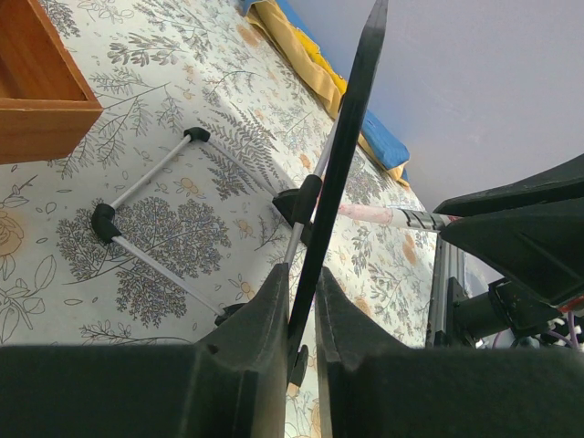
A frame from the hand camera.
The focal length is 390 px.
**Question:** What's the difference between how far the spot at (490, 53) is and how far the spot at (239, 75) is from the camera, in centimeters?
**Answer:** 24.4

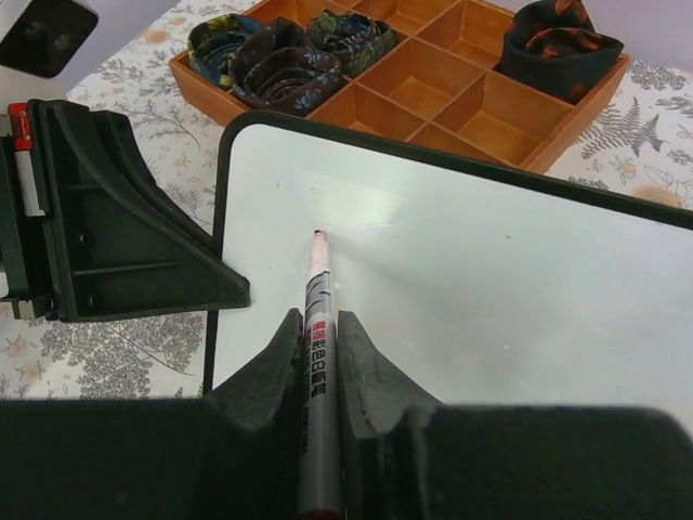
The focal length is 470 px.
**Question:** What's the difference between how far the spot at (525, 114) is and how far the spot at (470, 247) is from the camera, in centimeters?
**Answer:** 24.2

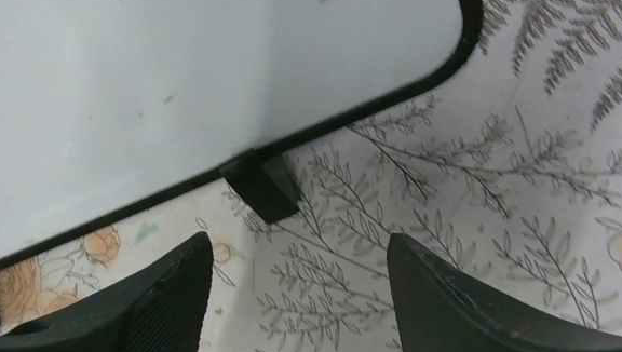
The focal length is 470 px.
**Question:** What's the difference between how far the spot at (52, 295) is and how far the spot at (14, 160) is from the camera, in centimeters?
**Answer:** 5.8

